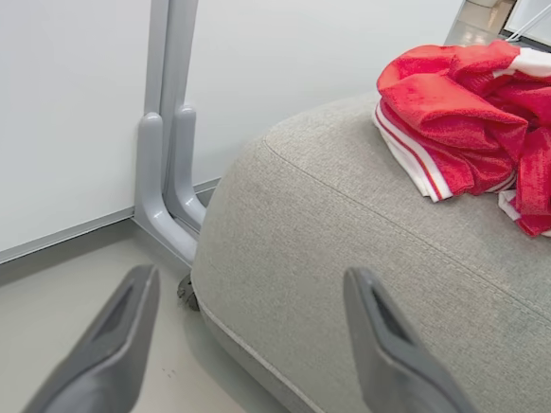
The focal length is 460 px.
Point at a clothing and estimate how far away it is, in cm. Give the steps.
Position in the image: (484, 109)
Endpoints: (487, 192), (524, 48)
Span in the image = √((524 - 487)² + (192 - 48)²) = 149 px
Physical span ≈ 11.7 cm
Depth = focal length · physical span / span in the image = 460 · 11.7 / 149 = 36.1 cm
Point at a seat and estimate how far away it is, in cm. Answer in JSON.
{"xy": [532, 329], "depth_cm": 33.7}
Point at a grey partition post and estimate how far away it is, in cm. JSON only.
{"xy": [168, 119], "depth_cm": 71.4}
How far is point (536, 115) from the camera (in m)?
0.373
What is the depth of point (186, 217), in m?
0.802
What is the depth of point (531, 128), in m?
0.377
